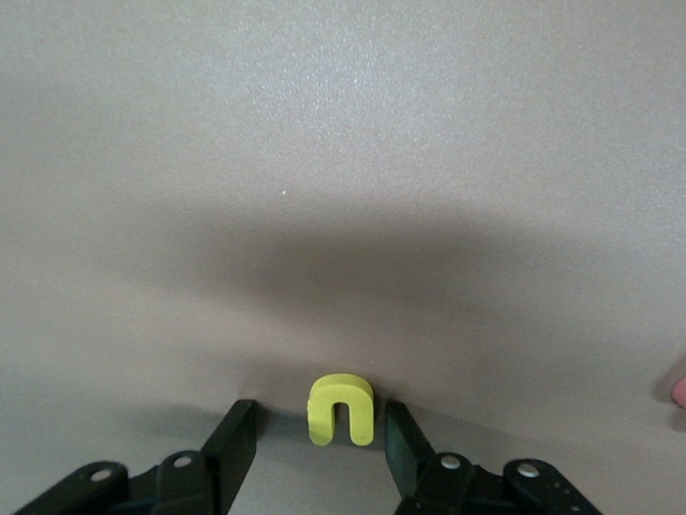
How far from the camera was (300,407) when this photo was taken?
150mm

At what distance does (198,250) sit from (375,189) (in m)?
0.062

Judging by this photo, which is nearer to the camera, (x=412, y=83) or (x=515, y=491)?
(x=515, y=491)

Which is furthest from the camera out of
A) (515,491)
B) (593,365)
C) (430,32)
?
(593,365)

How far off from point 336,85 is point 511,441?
137 millimetres

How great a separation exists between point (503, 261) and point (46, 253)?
0.508 ft

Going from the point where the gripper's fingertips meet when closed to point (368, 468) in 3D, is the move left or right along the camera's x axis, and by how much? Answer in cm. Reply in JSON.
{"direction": "right", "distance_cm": 1.9}

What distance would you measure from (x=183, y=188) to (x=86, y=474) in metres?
0.085

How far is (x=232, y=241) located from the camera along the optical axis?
0.138 metres

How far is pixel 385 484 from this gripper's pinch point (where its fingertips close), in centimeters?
3.4

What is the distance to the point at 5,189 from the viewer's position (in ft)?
0.451

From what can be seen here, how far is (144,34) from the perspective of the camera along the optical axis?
0.125 metres

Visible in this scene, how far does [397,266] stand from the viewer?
0.450ft

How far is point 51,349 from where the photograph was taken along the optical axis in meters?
0.150

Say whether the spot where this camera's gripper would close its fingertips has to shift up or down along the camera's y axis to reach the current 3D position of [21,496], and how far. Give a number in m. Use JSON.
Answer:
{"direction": "down", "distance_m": 0.031}

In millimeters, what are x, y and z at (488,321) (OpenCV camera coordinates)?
(48, 20, 140)

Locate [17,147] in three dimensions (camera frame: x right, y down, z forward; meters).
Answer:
(-0.107, -0.037, 0.134)

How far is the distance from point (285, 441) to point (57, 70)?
146 mm

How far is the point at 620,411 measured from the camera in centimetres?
14.5

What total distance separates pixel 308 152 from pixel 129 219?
6.4 centimetres

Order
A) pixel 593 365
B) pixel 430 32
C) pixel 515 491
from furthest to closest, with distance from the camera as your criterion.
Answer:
pixel 593 365 > pixel 430 32 > pixel 515 491

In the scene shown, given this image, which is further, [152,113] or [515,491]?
[152,113]

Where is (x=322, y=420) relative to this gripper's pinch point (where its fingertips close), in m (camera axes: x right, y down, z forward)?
(0.002, -0.008, -0.021)

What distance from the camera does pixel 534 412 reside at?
147 millimetres

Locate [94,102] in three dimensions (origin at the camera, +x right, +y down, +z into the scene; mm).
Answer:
(-79, -50, 130)

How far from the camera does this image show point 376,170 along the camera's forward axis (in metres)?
0.131

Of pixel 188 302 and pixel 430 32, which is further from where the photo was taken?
pixel 188 302
